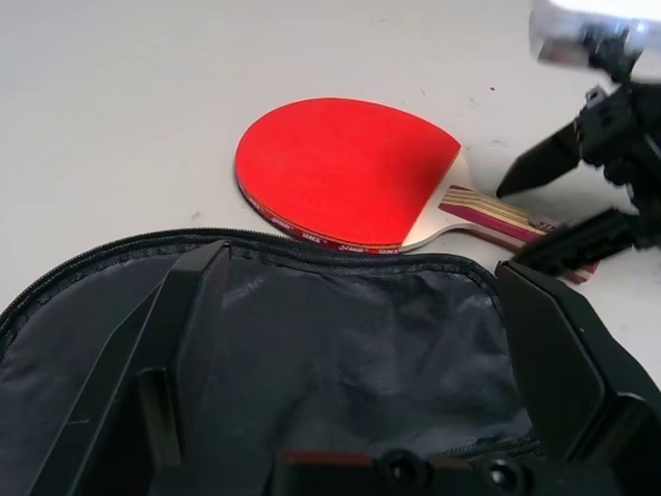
the spot at (51, 225) distance from viewpoint:
29.2 centimetres
the spot at (361, 67) distance to camera:
43.9 centimetres
distant one of the spot at (82, 139), the spot at (182, 61):
The spot at (182, 61)
estimated depth of the spot at (88, 171):
32.7 centimetres
